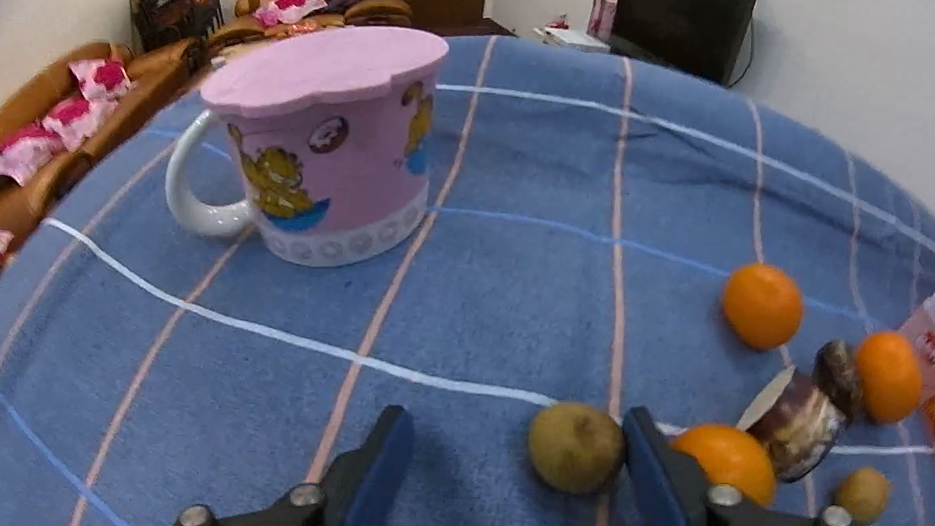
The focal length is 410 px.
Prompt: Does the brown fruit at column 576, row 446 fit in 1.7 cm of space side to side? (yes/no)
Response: no

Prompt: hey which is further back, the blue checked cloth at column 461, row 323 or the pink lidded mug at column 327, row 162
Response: the blue checked cloth

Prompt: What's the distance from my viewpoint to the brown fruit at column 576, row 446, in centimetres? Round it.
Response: 10 cm

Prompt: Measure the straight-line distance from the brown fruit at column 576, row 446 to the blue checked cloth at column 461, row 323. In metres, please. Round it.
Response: 0.07 m

